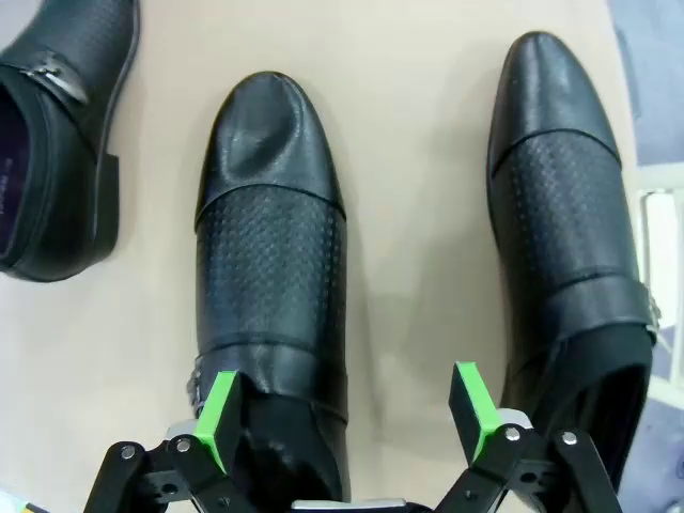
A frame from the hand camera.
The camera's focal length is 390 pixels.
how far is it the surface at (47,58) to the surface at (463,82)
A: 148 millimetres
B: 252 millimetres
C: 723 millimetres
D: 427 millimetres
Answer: B
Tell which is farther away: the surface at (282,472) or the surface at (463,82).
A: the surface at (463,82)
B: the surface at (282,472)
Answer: A
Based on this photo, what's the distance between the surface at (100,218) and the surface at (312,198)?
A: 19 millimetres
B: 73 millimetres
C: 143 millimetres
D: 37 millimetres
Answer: C
